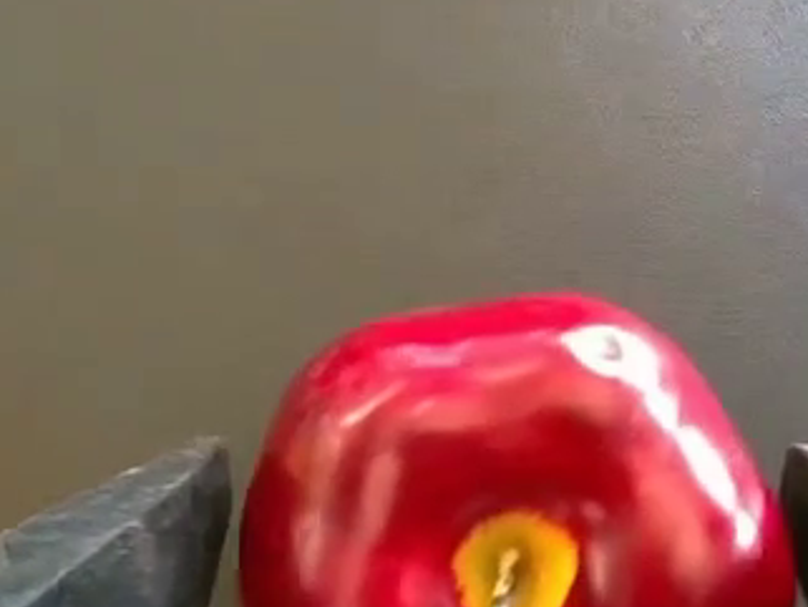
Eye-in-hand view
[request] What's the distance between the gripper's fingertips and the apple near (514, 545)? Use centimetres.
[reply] 2.1cm
